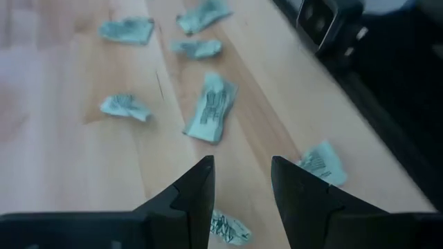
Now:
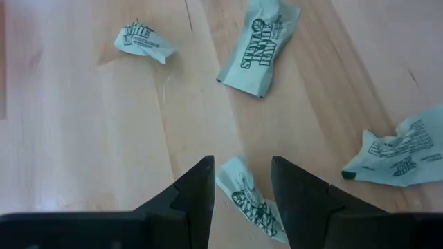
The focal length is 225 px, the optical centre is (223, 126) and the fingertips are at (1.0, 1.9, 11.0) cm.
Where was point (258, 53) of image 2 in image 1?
[211, 113]
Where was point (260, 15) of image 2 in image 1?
[212, 89]
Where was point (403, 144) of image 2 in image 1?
[306, 164]
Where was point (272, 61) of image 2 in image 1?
[221, 119]
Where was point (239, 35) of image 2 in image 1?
[197, 102]
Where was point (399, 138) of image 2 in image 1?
[303, 161]
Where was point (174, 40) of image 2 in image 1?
[150, 105]
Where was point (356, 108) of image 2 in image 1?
[277, 145]
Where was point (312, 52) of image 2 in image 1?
[247, 113]
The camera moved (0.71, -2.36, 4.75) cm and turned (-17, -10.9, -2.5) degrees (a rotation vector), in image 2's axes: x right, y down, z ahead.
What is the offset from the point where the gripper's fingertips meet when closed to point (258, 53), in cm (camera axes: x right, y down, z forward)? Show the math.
Same point in image 1: (211, 113)
Lens distortion: small
Corrected for the turn = (211, 113) rotated by (17, 10.9, 2.5) degrees = (257, 43)
Parallax in y = 43 - 53 = -10 px
Pixels from centre = 43 - 126 = -83 px
Depth = (focal length × move down - pixels from centre × move ahead) / parallax = (225 × (-2.36) - (-83) × 4.75) / (-10) = (-531 - (-394.25)) / (-10) = -136.75 / (-10) = 13.7 cm
Right of the camera = (x - centre x) × depth / focal length = (258 - 223) × 13.7 / 225 = 2.1 cm
Down from the camera = (y - centre y) × depth / focal length = (53 - 126) × 13.7 / 225 = -4.4 cm
Offset = (right, down, depth) - fingertips = (2.1, -4.4, 13.7) - (1.0, 1.9, 11.0) = (1.1, -6.3, 2.7) cm
Between the fingers? no
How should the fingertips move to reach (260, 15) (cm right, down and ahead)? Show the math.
Same point in image 1: (212, 89)
Lens distortion: small
Corrected for the turn = (212, 89) rotated by (17, 10.9, 2.5) degrees = (260, 14)
Parallax in y = 14 - 15 = -1 px, too small to triangulate
Estimated depth ≈ 13.3 cm
Right of the camera = (x - centre x) × depth / focal length = (260 - 223) × 13.3 / 225 = 2.2 cm
Down from the camera = (y - centre y) × depth / focal length = (15 - 126) × 13.3 / 225 = -6.6 cm
Offset = (right, down, depth) - fingertips = (2.2, -6.6, 13.3) - (1.0, 1.9, 11.0) = (1.2, -8.5, 2.3) cm
Between the fingers? no
